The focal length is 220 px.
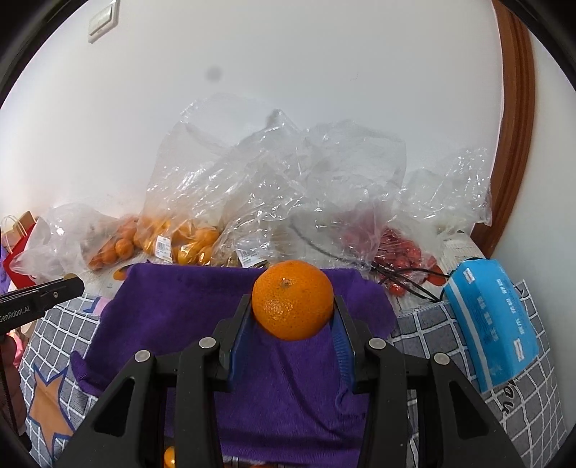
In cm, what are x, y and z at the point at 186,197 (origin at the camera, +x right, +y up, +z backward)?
(-16.3, 7.3, -30.9)

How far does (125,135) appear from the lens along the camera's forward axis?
0.966 feet

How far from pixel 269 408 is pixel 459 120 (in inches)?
19.74

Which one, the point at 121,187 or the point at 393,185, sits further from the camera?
the point at 121,187

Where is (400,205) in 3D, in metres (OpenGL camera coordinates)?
(0.171, 0.062, -0.317)

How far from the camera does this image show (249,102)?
0.281 metres

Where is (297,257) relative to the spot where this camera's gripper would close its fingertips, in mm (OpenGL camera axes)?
(5, 21, -147)

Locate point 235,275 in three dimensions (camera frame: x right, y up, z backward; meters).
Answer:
(-0.071, -0.038, -0.269)

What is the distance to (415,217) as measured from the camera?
306 millimetres

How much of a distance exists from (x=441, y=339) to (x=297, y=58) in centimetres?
41.3

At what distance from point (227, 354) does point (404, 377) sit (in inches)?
2.37

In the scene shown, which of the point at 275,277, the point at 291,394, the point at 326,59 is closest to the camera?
the point at 275,277

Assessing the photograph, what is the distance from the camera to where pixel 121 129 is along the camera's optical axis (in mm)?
285

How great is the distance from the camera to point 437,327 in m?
0.209

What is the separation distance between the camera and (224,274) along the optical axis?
10.65 inches

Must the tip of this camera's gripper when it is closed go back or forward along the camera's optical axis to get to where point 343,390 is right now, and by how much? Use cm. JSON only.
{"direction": "forward", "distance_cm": 3.8}

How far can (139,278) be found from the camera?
0.882 ft

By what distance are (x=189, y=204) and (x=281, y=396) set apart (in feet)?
0.950

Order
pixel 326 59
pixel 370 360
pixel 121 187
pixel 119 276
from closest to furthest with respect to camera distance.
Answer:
pixel 370 360
pixel 326 59
pixel 119 276
pixel 121 187

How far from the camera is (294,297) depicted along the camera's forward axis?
98mm

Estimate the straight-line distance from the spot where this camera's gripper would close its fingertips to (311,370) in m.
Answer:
0.115

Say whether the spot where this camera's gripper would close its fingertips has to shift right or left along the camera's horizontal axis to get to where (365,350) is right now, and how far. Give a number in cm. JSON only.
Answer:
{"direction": "right", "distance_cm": 2.6}

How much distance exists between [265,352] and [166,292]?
165mm

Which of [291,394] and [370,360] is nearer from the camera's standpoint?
[370,360]

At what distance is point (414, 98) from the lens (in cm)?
25.6

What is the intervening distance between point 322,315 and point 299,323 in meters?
0.011
